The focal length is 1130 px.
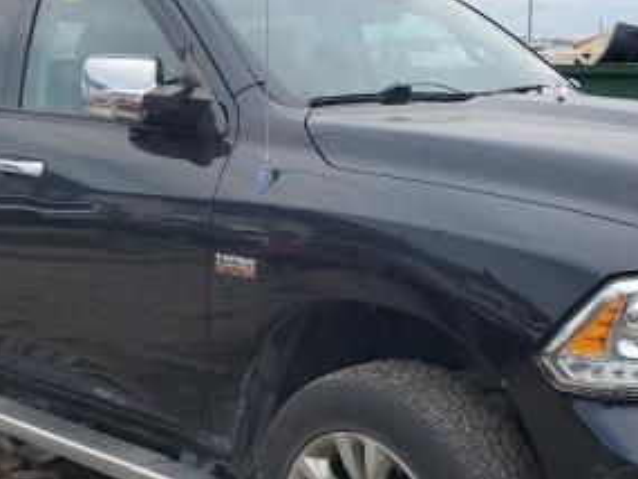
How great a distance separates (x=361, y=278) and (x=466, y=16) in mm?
1946

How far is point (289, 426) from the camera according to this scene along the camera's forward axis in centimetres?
282

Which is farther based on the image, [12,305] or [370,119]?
[12,305]

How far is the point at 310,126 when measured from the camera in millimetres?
3005

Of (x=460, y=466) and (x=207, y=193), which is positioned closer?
(x=460, y=466)

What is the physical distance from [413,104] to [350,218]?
741 millimetres

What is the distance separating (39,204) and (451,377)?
155 centimetres

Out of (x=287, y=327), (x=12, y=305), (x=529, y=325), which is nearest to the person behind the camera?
(x=529, y=325)

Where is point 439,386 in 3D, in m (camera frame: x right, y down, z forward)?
(0.28, 0.34, 2.60)

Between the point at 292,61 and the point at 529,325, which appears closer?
the point at 529,325

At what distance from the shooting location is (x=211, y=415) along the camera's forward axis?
318 centimetres

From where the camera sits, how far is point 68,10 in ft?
12.5

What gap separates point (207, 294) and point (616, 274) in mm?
1199

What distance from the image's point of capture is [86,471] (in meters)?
4.39

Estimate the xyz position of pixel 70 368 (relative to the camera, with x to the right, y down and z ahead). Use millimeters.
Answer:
(-791, 411, 3587)

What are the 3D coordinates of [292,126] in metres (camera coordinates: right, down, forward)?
(-0.07, -0.30, 3.03)

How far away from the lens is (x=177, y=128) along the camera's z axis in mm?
3193

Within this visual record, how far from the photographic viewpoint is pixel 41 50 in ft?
12.7

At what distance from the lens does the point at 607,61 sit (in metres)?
11.2

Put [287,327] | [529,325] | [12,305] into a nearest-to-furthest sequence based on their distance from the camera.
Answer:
[529,325]
[287,327]
[12,305]

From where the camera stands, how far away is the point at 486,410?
2541 mm

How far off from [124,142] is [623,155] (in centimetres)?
148

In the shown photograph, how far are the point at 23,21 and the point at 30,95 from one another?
0.31m
